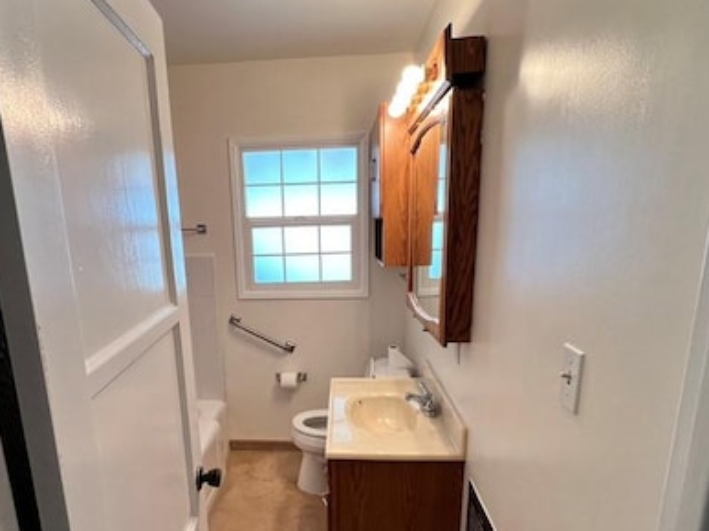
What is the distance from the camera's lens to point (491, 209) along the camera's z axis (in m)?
1.40

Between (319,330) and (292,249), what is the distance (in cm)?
57

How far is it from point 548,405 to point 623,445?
0.85 feet

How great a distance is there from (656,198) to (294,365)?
8.66ft

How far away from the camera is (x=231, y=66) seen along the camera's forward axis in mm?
2935

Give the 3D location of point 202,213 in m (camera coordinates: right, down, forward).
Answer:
(-1.00, -0.32, 3.02)

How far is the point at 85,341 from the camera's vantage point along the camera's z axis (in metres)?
0.61

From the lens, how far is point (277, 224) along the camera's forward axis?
310 cm

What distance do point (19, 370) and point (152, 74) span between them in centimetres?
73

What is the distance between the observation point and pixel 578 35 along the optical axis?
97 centimetres

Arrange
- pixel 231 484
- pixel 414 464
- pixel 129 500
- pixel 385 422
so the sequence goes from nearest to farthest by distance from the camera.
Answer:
pixel 129 500, pixel 414 464, pixel 385 422, pixel 231 484

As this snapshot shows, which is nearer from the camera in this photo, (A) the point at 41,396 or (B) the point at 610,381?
(A) the point at 41,396

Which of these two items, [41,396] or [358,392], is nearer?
[41,396]

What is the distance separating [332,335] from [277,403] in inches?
24.6

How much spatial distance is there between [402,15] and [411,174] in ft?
2.72

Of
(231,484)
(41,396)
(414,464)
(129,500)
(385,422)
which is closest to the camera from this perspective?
(41,396)

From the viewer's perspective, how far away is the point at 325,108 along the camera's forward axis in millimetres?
2970

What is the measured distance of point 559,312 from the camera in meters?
0.98

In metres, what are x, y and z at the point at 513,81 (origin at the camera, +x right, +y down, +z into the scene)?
(0.37, -0.43, 1.27)

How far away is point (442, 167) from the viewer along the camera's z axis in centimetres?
166

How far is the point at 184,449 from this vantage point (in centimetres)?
105

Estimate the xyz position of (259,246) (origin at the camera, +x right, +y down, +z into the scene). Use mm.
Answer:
(-648, -106, 3111)

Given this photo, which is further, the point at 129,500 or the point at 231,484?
the point at 231,484
